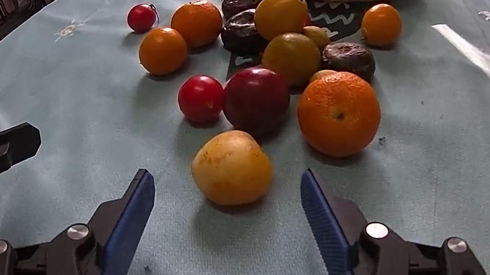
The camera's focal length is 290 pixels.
[INFO] the yellow fruit at 232,172 / the red fruit at 201,95 distance: 6.6 cm.
[INFO] farthest of the big orange at 338,108 and the red fruit at 201,95: The red fruit.
[INFO] the yellow fruit at 232,172 physical width: 3.4 cm.
